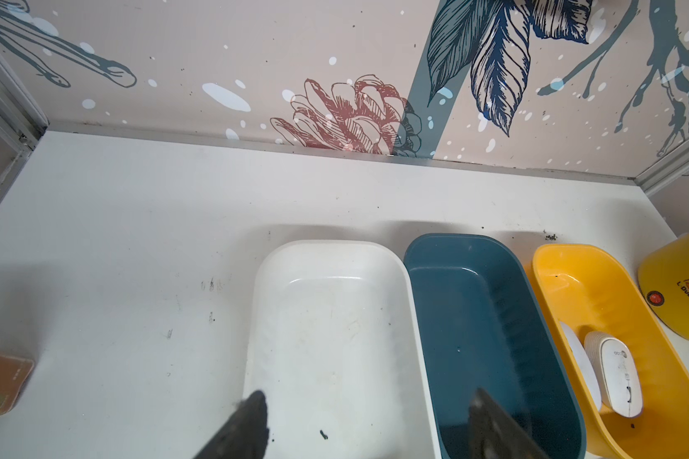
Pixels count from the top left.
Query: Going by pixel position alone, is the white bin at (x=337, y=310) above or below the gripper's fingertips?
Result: above
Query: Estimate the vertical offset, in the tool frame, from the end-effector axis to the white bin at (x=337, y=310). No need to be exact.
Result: 0.14 metres down
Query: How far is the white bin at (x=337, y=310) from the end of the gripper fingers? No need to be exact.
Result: 0.25 metres
